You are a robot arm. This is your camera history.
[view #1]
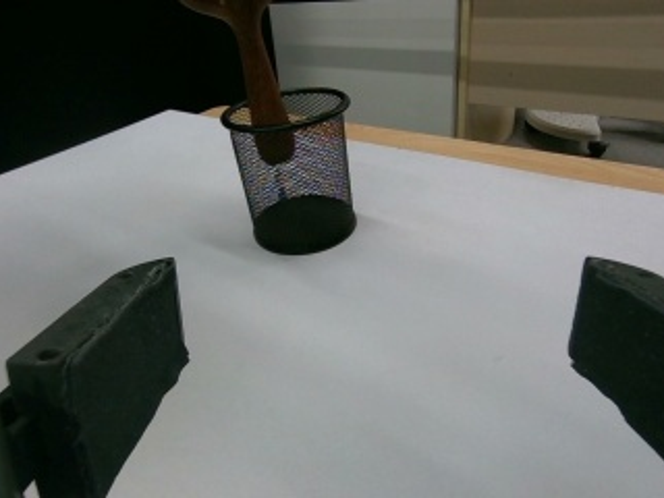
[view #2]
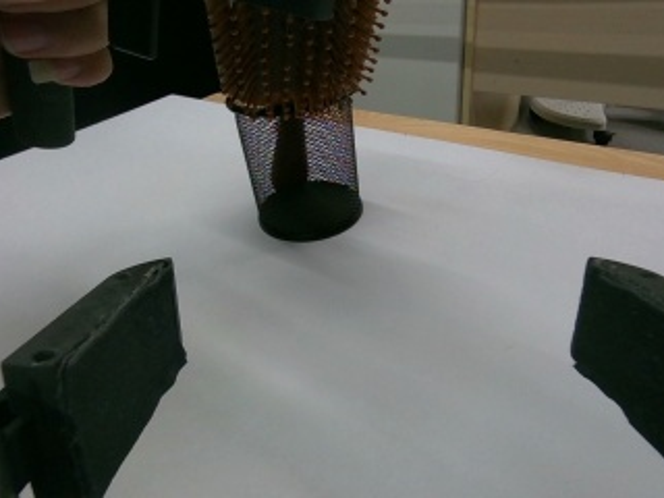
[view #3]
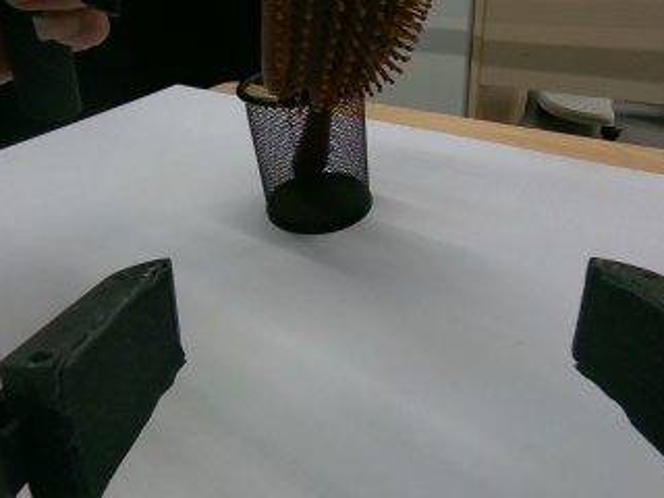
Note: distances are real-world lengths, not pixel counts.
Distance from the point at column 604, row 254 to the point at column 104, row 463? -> 1.0 ft
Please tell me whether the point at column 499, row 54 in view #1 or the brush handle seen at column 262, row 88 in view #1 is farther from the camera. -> the point at column 499, row 54 in view #1
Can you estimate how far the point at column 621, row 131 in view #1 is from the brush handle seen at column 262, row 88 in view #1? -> 6.7 ft
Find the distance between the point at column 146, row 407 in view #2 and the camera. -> 0.3 ft
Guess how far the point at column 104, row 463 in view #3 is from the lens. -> 0.2 ft
